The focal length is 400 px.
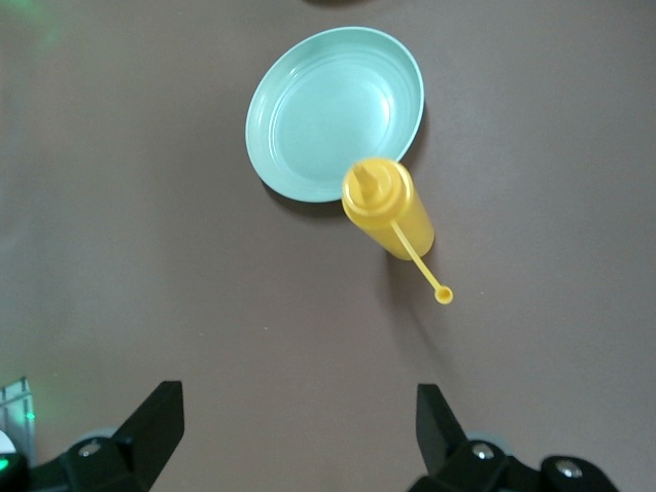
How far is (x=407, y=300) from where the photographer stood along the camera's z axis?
1.211 ft

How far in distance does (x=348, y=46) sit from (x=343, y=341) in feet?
1.039

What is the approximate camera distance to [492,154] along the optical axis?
0.370m

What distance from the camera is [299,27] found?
19.33 inches

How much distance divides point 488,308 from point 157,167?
1.438ft

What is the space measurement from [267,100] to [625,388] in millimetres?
437

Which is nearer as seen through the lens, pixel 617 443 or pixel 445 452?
pixel 445 452

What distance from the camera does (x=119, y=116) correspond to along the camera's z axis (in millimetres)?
575

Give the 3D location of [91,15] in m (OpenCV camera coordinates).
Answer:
(-0.389, -0.379, 0.653)

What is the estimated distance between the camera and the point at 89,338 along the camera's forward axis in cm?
50.5

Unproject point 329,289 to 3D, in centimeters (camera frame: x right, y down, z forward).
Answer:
(0.1, 4.4, 40.0)

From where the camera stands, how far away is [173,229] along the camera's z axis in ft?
1.617

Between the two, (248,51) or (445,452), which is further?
(248,51)

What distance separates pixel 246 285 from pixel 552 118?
34.2cm

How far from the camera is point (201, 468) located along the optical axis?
16.08 inches

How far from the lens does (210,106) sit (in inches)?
20.29

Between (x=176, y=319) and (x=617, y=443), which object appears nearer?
(x=617, y=443)
